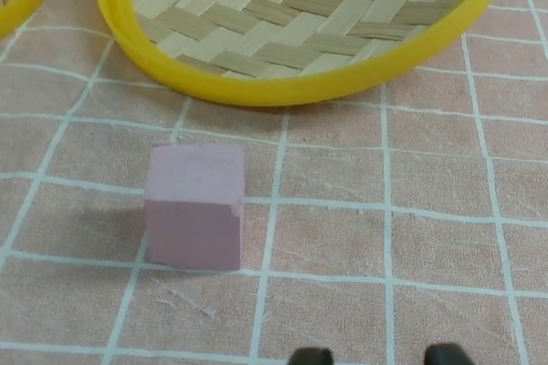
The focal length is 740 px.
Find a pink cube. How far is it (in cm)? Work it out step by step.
Location: (195, 173)
Edges: (191, 269), (196, 144)
Apparent size = sqrt((196 - 191)^2 + (269 - 144)^2) = 125 px
Real size: about 4.7 cm
Distance from the camera = focal length * real size / apparent size = 740 * 4.7 / 125 = 27.8 cm
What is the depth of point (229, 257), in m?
0.278
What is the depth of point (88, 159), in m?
0.321
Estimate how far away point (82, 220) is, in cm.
29.4
